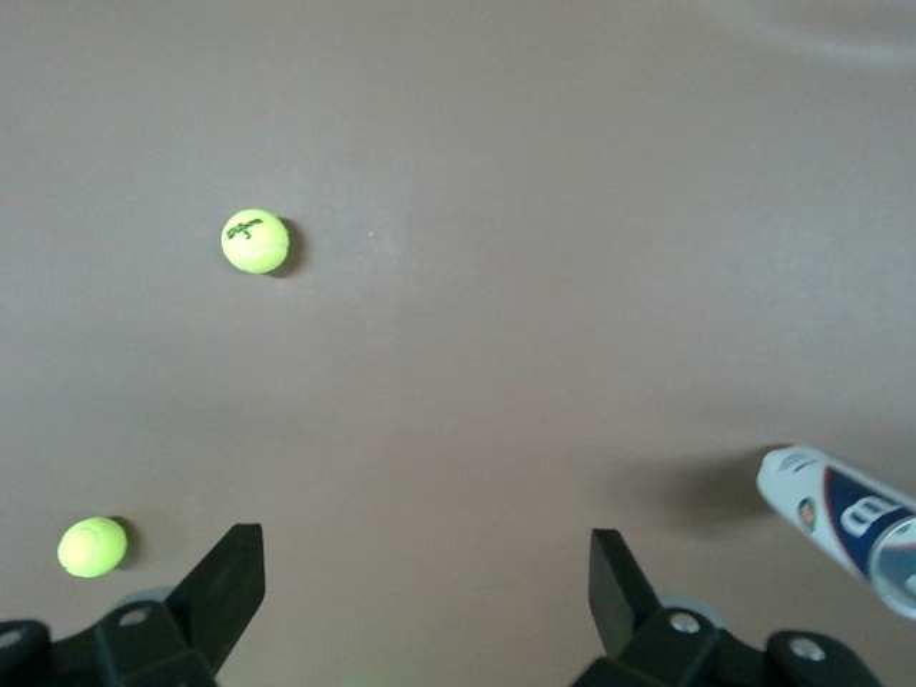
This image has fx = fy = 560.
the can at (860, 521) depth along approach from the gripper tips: 24.5 centimeters
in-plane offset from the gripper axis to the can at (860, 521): right by 31.1 centimeters; down by 9.0 centimeters
